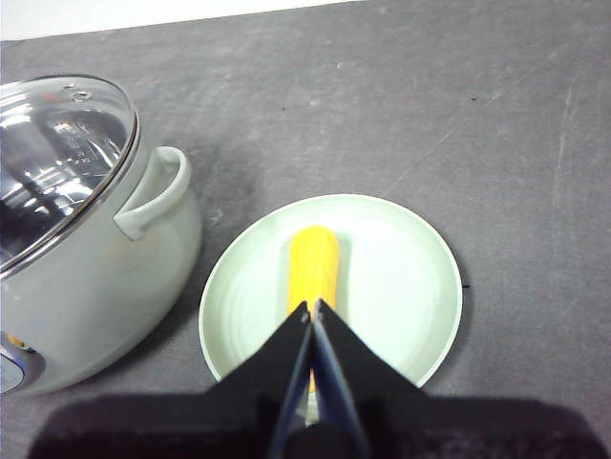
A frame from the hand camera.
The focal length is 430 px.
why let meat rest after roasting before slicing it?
Resting helps the meat hold on to its juices when it's cut.
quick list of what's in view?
pot with glass lid, plate, yellow corn-like item, gripper, dark tabletop
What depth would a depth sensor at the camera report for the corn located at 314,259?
Estimated at 0.333 m.
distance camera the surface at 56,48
0.856 m or so.
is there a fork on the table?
No, there's no fork in view.
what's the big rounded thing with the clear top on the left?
a cooking pot with a glass lid
